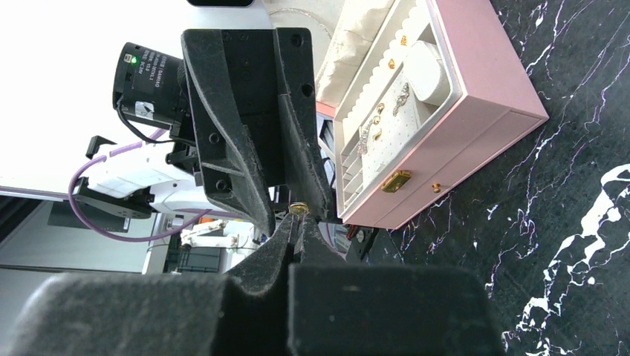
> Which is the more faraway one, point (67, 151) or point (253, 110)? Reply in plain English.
Point (67, 151), it's more distant.
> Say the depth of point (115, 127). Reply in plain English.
I'd say 73.6 centimeters.
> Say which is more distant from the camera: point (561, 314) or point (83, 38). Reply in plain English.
Point (83, 38) is farther.
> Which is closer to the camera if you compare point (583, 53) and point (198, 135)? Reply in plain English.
Closer: point (198, 135)
